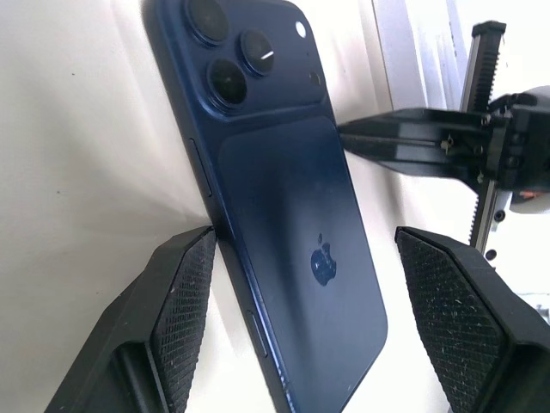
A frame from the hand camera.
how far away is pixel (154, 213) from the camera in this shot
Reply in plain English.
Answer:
89 millimetres, roughly.
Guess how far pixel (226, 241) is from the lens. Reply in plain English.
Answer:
About 101 millimetres from the camera.
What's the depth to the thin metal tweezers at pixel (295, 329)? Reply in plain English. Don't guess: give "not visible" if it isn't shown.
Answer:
not visible
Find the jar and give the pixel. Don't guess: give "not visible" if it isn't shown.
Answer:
not visible
